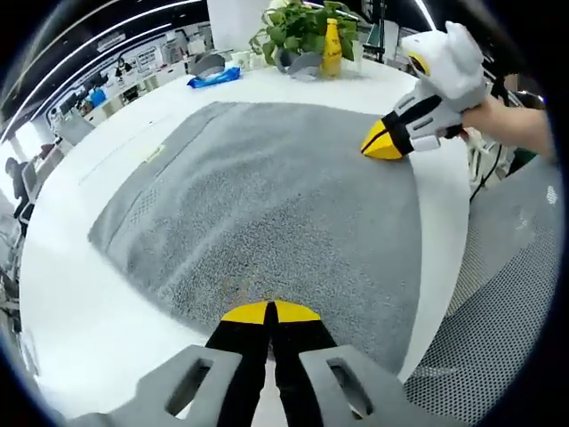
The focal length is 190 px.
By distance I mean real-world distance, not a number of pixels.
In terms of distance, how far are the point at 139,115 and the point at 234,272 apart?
59.8cm

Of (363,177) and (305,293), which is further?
(363,177)

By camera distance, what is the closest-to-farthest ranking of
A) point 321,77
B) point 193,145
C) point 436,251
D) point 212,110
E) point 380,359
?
point 380,359 → point 436,251 → point 193,145 → point 212,110 → point 321,77

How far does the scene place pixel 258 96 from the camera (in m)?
0.340

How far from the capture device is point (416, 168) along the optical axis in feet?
0.650

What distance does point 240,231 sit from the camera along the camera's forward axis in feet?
0.499

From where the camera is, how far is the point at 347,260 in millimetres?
135

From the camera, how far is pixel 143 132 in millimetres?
308

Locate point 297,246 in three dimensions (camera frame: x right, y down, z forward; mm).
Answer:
(15, 24, 144)

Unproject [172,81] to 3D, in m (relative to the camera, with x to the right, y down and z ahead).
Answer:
(-0.523, -0.674, 0.650)

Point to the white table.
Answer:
(80, 330)

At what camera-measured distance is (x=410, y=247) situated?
13.7cm

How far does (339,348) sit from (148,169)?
0.959 feet

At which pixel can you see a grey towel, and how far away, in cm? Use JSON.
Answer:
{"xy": [267, 213], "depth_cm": 16.1}

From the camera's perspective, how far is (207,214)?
16.4 centimetres

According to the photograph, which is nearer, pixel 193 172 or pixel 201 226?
pixel 201 226

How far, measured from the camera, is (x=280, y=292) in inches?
4.89

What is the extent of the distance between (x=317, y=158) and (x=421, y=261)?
155 mm

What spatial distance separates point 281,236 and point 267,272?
3.2 cm
